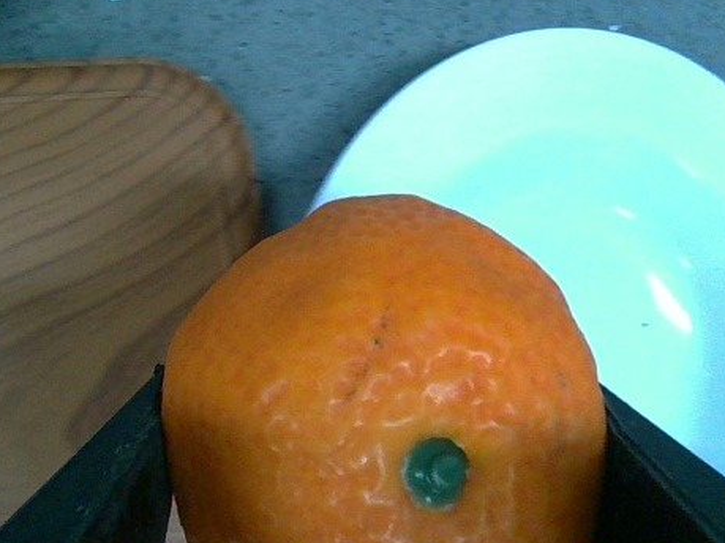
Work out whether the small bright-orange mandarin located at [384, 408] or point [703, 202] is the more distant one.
point [703, 202]
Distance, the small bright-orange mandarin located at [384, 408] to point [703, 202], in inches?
7.9
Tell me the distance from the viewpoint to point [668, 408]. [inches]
9.2
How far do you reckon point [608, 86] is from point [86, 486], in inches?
8.0
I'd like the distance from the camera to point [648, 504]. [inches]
3.2
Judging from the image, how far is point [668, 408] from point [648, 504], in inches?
6.7
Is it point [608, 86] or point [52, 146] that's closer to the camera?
point [52, 146]
